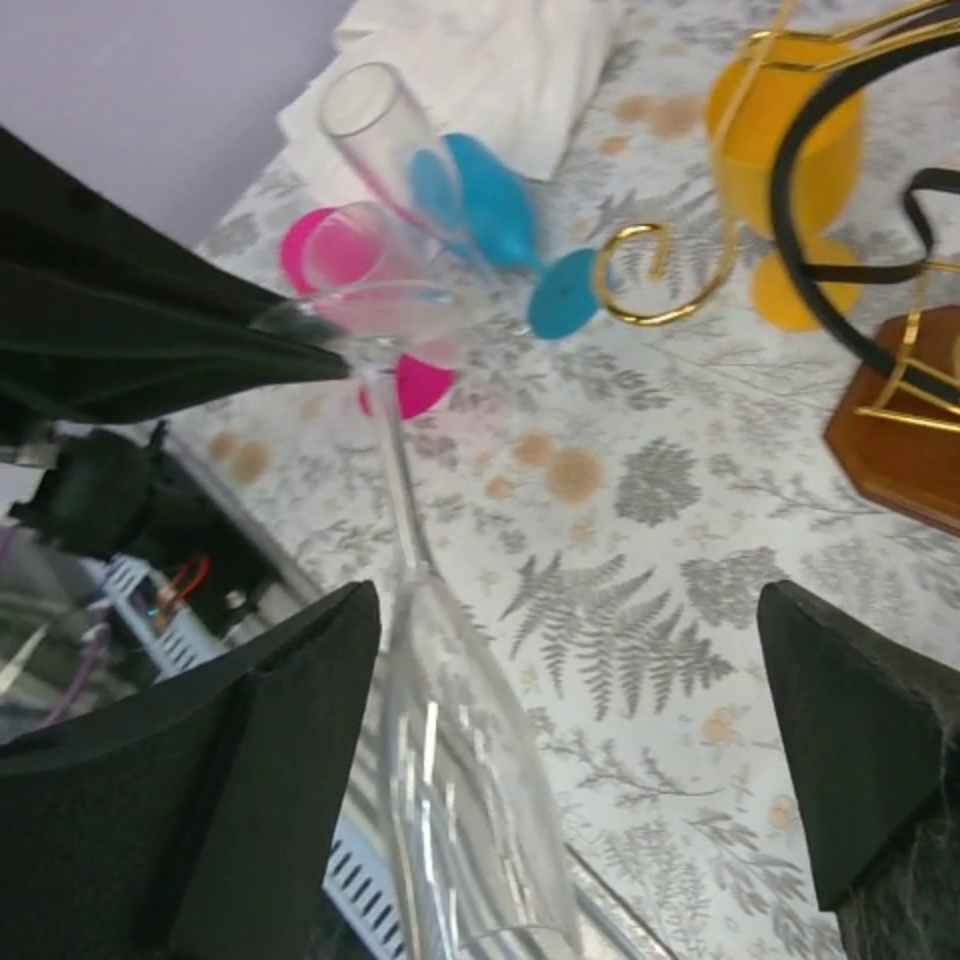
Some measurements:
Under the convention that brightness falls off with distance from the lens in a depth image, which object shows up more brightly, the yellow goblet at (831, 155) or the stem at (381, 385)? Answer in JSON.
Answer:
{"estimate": "the stem"}
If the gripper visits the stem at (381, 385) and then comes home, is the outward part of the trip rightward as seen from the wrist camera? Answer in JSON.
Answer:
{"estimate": "no"}
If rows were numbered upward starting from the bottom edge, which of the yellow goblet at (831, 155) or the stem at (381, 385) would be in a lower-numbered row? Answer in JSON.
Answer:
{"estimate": "the stem"}
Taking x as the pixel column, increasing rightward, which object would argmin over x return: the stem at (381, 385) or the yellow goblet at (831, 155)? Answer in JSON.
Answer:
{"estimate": "the stem"}
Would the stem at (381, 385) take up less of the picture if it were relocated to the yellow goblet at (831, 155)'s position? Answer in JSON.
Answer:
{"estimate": "yes"}
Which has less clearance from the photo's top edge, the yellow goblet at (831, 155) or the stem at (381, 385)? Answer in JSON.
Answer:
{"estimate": "the yellow goblet"}
